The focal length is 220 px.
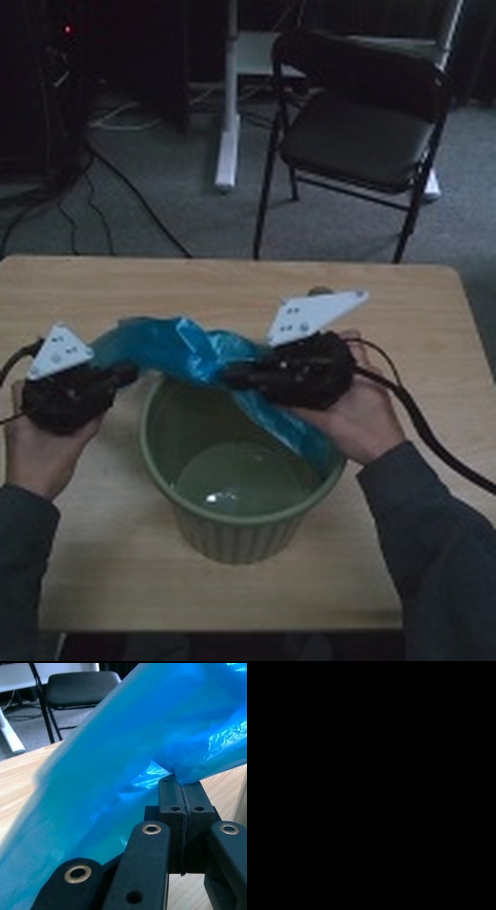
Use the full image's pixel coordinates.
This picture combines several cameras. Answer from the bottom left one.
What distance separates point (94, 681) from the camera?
3.836 feet

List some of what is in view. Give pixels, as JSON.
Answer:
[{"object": "blue film", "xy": [227, 725]}]

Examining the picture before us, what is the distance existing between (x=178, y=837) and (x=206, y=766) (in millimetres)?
36

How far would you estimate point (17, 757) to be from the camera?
17.07 inches

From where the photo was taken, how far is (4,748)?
1554 millimetres

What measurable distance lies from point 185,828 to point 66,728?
5.277 ft

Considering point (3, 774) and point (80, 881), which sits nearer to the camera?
point (80, 881)

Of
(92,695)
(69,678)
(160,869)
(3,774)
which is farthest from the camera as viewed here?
(69,678)

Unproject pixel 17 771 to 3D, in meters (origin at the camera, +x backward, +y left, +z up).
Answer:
(-0.404, 0.176, 0.025)

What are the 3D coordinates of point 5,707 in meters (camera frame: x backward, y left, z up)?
(-1.842, 0.885, 0.600)

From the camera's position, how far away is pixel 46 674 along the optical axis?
5.331 ft

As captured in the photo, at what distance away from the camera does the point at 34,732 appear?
169.4cm

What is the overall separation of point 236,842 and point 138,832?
0.097 feet

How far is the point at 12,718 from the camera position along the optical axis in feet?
6.059

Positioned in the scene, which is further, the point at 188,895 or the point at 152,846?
the point at 188,895

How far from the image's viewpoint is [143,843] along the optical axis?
65 mm

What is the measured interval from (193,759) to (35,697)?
2.114m

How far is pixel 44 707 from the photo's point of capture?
42.66 inches
